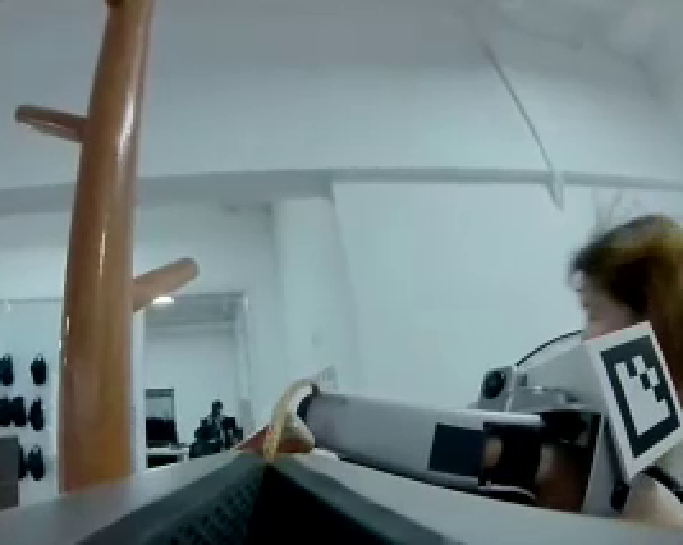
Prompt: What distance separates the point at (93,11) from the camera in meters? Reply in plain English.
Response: About 1.43 m from the camera.

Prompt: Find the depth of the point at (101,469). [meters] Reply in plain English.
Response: 0.13 m or so.

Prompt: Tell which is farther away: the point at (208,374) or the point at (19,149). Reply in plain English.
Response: That would be the point at (208,374).

